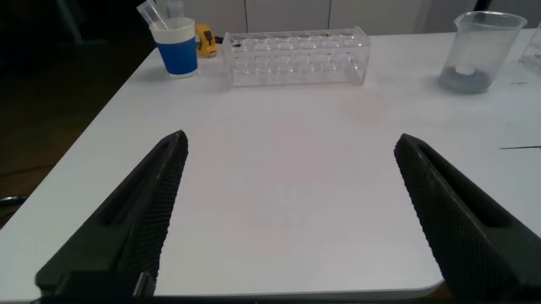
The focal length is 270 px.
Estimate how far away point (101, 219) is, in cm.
7.3
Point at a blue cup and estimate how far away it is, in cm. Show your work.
Pixel: (175, 39)
Edges: (161, 54), (195, 43)
Size in pixels = √((195 - 161)² + (54 - 43)²) = 36 px
Actual size ≈ 6.3 cm
Distance = focal length × actual size / size in pixels = 270 × 6.3 / 36 = 47.2 cm
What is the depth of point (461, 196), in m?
0.085
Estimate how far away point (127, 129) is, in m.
0.396
